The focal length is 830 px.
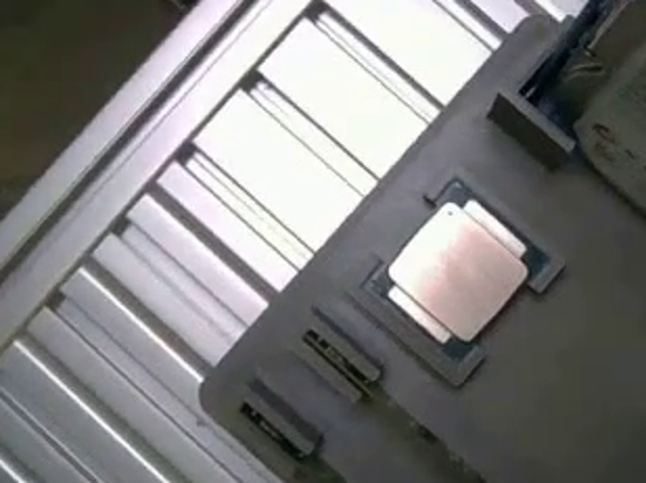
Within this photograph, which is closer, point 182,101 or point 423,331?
point 423,331

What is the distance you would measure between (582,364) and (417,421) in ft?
0.222

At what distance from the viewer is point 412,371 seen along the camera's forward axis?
12.50 inches

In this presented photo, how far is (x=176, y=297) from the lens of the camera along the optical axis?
13.32 inches

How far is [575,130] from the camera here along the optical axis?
0.293 metres

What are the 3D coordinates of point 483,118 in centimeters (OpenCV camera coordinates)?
(6.4, -4.9, 32.3)

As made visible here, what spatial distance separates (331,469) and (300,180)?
0.377 ft

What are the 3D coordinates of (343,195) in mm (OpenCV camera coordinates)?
(9, -18, 333)

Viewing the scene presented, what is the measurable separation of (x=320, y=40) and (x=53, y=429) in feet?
0.634

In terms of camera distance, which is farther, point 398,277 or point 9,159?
point 9,159

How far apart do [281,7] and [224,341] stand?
0.455ft

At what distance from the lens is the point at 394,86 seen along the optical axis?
336mm

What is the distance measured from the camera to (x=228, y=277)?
336mm

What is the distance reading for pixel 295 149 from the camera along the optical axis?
337 millimetres

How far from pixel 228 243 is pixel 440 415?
0.109m

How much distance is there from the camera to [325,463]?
320 millimetres

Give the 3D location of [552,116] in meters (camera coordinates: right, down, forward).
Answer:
(0.086, -0.047, 0.302)

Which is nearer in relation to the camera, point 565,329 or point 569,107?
point 569,107

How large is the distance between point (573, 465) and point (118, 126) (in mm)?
227

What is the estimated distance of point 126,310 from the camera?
0.340m

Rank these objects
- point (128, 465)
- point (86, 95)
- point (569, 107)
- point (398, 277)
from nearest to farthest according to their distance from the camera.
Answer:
point (569, 107) → point (398, 277) → point (128, 465) → point (86, 95)

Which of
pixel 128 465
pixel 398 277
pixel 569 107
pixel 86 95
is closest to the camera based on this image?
pixel 569 107

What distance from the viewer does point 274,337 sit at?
325 mm
